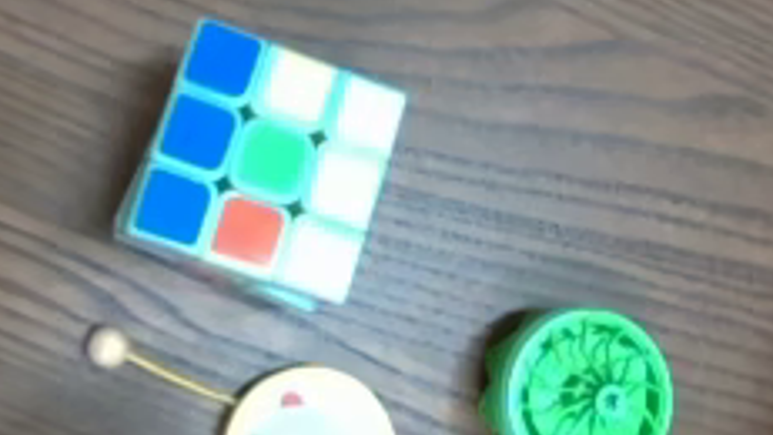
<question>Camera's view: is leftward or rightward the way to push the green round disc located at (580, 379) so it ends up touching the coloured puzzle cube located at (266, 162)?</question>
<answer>leftward</answer>
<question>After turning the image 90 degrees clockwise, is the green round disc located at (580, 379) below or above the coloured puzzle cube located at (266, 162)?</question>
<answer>below</answer>
